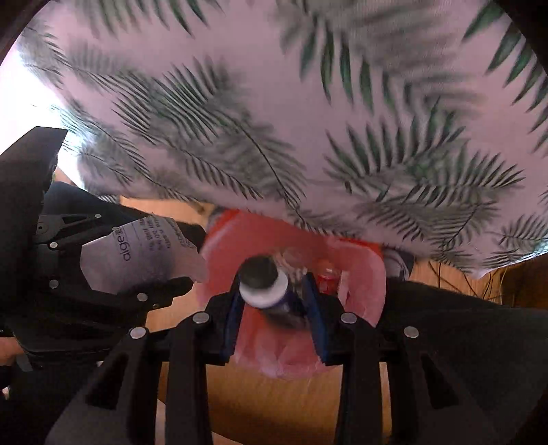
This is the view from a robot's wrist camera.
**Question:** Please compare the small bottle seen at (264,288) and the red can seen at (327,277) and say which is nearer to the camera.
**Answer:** I'd say the small bottle.

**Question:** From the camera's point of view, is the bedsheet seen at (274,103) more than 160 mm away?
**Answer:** No.

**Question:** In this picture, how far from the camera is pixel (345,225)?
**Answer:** About 228 mm from the camera.

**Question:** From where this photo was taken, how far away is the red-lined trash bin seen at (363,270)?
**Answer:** Roughly 322 mm.

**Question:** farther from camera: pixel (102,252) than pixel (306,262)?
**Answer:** No.

